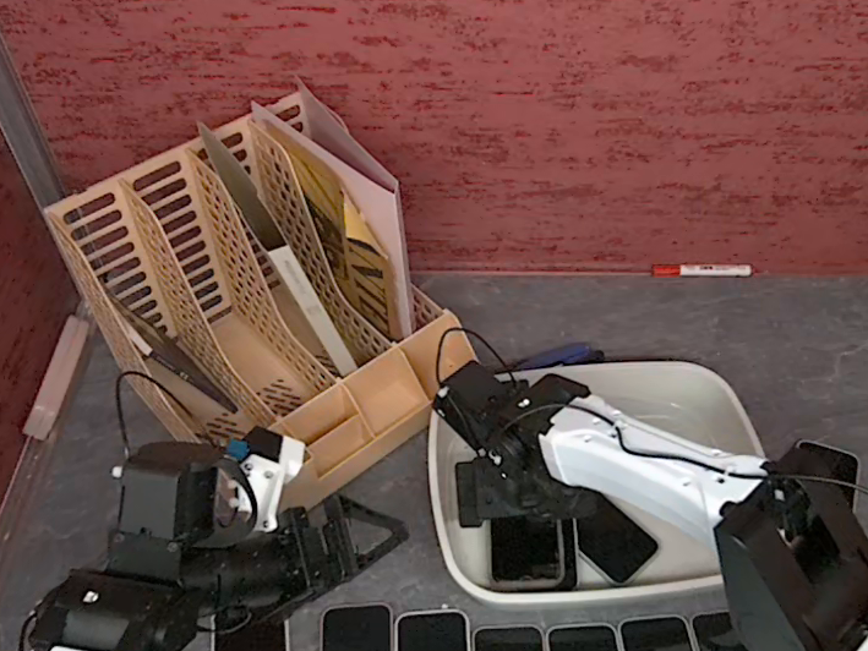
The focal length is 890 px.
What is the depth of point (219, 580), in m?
0.640
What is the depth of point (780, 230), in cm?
121.2
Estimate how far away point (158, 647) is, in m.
0.550
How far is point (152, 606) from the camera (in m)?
0.551
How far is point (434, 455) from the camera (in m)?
0.957
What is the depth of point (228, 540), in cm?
66.5
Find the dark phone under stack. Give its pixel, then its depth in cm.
(540, 550), 94.1 cm
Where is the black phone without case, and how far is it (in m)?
(609, 543), 0.971 m
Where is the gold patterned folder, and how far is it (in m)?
(364, 187), 0.902 m
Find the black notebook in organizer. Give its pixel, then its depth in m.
(169, 349), 1.124 m
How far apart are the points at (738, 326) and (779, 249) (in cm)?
14.7
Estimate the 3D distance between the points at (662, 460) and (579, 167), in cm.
59.8
